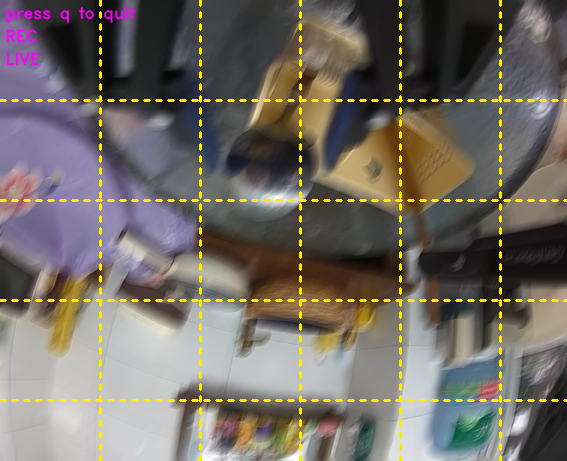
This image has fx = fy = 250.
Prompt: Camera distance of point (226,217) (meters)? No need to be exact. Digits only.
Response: 0.56

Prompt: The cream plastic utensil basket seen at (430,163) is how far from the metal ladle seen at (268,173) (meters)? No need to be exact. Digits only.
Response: 0.14

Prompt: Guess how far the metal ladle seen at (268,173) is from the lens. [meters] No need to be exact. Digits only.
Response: 0.11

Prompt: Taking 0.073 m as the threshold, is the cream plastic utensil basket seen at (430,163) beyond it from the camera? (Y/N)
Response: Y

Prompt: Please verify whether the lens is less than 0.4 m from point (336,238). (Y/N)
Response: N

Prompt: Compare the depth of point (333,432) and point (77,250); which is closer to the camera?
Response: point (77,250)

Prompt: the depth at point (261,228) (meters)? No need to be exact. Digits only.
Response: 0.58

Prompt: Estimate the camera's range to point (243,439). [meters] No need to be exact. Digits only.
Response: 0.74

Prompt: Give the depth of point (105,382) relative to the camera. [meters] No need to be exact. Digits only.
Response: 0.75

